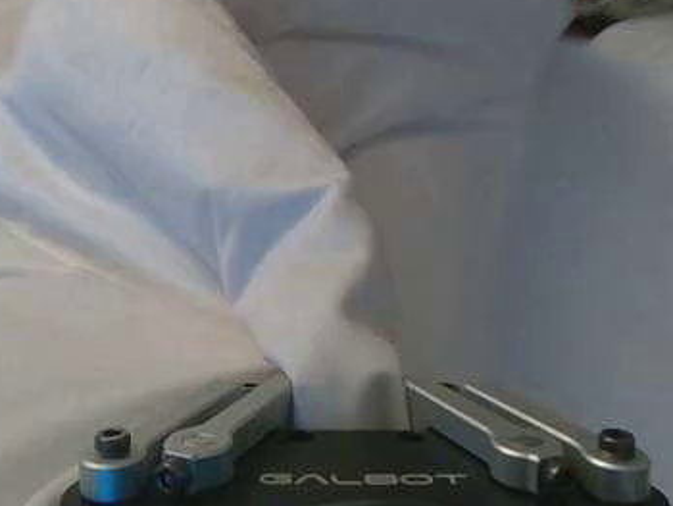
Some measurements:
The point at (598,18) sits 203.7 centimeters from the camera.
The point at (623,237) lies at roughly 82.1 centimeters from the camera.
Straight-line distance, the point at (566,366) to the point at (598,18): 171.8 centimeters.
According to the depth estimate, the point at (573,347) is 60.5 centimeters from the camera.
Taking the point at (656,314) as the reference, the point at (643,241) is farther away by 14.1 centimeters.
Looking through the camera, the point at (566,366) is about 57.7 centimeters away.
